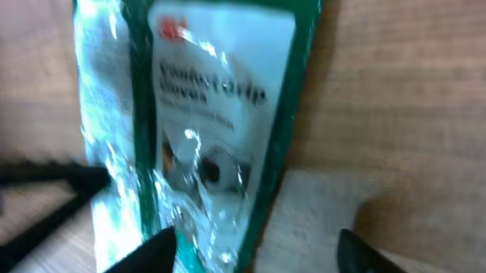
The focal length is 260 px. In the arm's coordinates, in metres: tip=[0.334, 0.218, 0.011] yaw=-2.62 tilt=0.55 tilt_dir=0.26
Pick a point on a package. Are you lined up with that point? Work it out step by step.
Package: at (191, 65)
Spot straight below the gripper: (284, 211)
Gap right in the picture ≈ -0.032 m
Gap up in the picture ≈ 0.060 m
Picture right, in the arm's axes = (cos(yaw), sin(yaw)) = (cos(-2.62), sin(-2.62)) = (-0.867, -0.498)
Picture up, in the arm's axes = (-sin(yaw), cos(yaw)) = (0.498, -0.867)
Move = gap right × picture right + gap up × picture up = -0.032 × (-0.867, -0.498) + 0.060 × (0.498, -0.867) = (0.058, -0.036) m
Goal = tip + move = (0.334, 0.218) + (0.058, -0.036) = (0.392, 0.182) m
Length of the move = √(0.058² + (-0.036)²) = 0.068 m
Lined up (within 0.02 m)? 0.068 ≥ 0.02, so no
